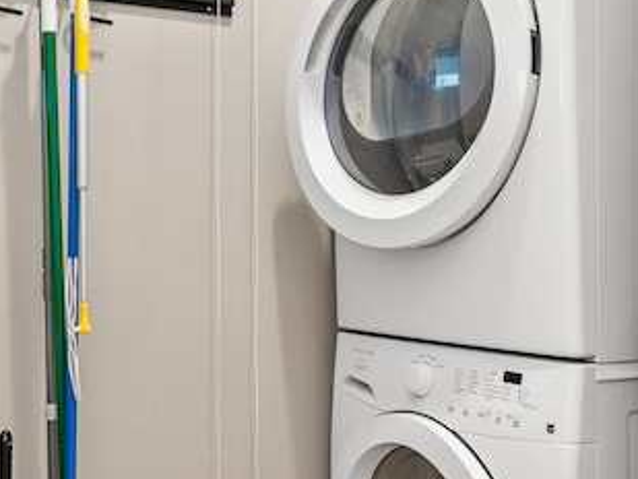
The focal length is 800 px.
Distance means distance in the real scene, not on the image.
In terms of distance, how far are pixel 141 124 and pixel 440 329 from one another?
71cm

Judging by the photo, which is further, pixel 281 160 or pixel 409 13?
pixel 281 160

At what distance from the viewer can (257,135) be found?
5.56 ft

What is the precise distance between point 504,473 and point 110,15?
1.10m

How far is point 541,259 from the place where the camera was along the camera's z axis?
3.89 ft

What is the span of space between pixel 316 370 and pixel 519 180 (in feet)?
2.35

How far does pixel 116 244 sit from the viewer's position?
156cm

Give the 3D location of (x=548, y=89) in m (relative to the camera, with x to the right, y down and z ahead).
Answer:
(0.32, -0.21, 1.18)

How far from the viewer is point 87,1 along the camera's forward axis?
1.45m

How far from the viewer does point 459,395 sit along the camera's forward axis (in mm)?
1300

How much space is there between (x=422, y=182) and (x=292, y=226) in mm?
395

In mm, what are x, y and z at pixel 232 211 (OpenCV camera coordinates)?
(-183, -58, 1671)

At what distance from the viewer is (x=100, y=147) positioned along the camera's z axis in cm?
155

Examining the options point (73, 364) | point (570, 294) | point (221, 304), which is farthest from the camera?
point (221, 304)

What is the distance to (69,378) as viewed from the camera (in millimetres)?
1398

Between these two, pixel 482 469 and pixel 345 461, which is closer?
pixel 482 469

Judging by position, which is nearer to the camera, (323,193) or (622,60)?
(622,60)

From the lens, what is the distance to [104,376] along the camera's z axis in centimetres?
155

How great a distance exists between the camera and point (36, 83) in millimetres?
1487

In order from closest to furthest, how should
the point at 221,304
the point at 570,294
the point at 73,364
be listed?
the point at 570,294
the point at 73,364
the point at 221,304

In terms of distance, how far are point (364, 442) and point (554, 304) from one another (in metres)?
0.47

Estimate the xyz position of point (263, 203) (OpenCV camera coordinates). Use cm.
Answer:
(-12, -8, 170)

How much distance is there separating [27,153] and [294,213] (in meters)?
0.57
